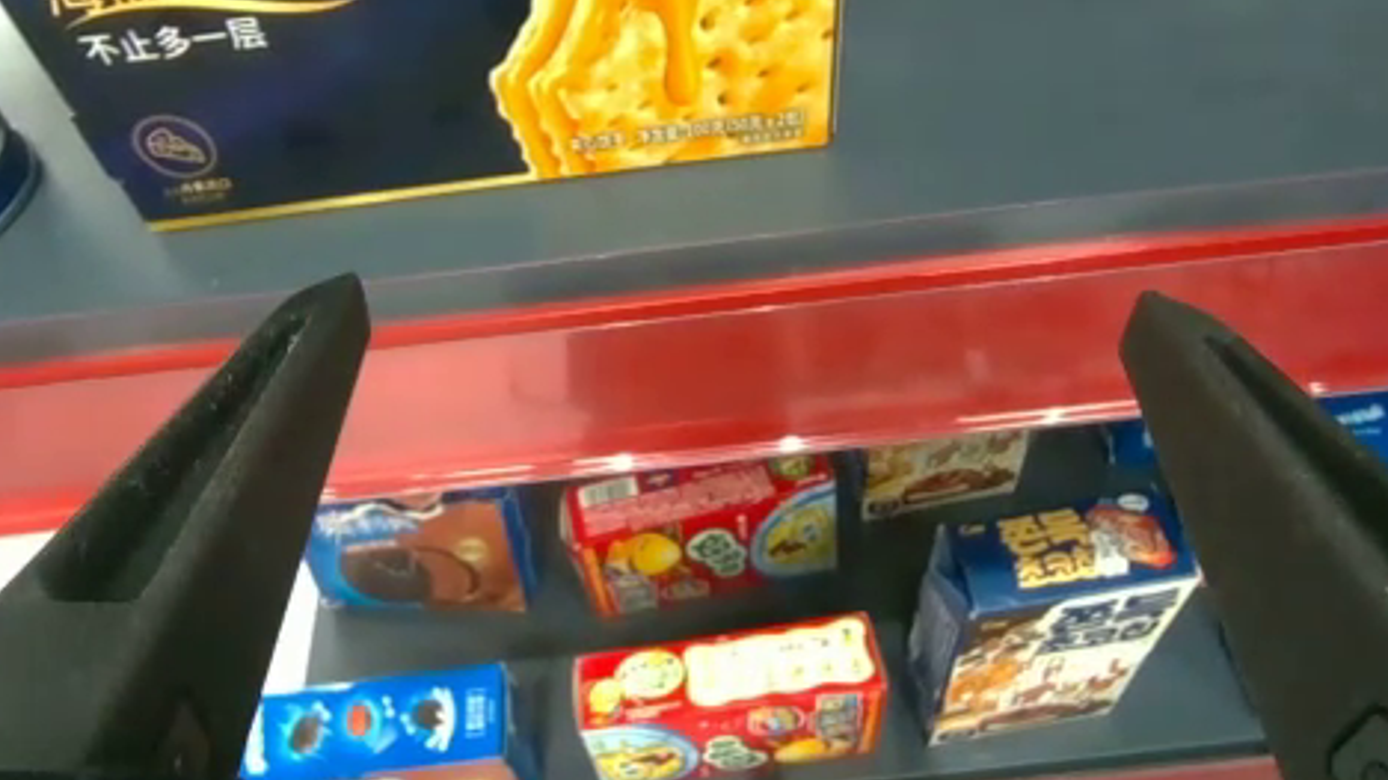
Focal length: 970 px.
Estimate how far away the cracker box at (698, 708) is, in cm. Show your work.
Real size: about 14.7 cm
Opposite edges: (578, 727), (886, 680)
Apparent size = sqrt((886 - 578)^2 + (727 - 680)^2) = 312 px
Depth = focal length * real size / apparent size = 970 * 14.7 / 312 = 45.7 cm
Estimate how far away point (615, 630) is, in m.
0.56
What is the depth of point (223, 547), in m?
0.09
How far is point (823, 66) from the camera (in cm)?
20.7
